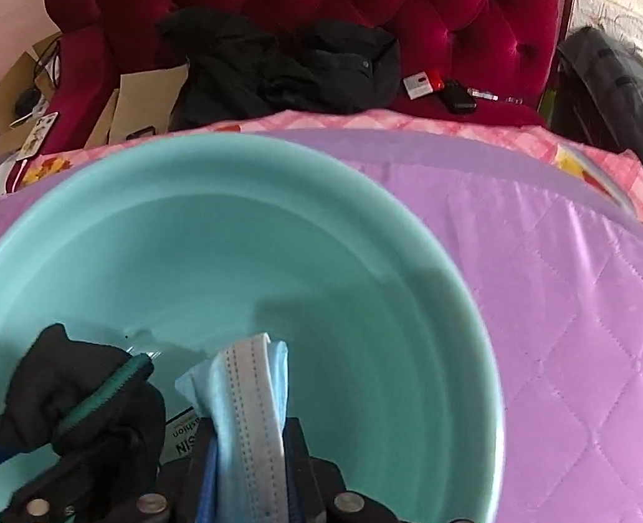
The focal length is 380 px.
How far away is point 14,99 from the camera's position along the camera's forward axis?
82.9 centimetres

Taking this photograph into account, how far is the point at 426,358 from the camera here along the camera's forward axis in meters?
0.133

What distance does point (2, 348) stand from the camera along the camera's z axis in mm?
161

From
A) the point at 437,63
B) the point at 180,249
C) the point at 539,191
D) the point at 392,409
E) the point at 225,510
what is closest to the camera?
the point at 225,510

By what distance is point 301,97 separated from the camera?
2.257ft

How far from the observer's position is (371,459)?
0.538 ft

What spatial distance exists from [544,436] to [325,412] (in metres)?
0.131

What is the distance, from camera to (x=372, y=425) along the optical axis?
0.171m

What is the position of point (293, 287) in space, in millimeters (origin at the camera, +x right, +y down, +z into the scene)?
(-14, 13, 200)

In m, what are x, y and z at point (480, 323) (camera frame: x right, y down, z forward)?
(0.054, 0.019, 0.121)

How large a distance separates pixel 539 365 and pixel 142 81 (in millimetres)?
949

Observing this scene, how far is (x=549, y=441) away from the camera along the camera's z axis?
17.5 centimetres

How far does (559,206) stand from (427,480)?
0.227 meters

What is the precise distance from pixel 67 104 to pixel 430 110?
33.18 inches

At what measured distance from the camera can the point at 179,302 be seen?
8.73 inches

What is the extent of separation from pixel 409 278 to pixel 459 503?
3.16 inches

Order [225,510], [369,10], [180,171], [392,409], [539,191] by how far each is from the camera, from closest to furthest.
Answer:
[225,510]
[392,409]
[180,171]
[539,191]
[369,10]

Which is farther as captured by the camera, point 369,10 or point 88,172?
point 369,10

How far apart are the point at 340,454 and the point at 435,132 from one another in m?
0.257

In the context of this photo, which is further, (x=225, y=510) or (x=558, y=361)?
(x=558, y=361)

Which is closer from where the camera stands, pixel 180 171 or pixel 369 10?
pixel 180 171

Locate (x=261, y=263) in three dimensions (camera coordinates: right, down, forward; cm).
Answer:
(-3.2, 0.1, 20.2)

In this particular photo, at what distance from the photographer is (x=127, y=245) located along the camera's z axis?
0.198 meters
